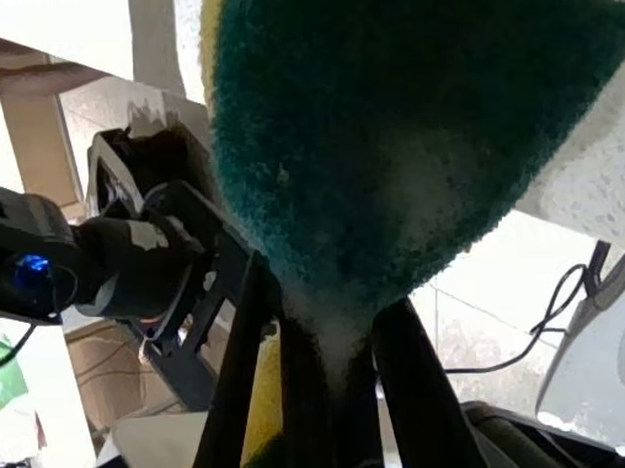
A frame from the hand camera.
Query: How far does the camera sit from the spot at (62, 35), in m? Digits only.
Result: 0.768
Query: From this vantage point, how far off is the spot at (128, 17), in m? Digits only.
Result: 0.627
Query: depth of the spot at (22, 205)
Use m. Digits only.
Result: 0.584
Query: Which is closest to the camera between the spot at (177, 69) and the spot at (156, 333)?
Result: spot at (177, 69)
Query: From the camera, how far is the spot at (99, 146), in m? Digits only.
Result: 2.617
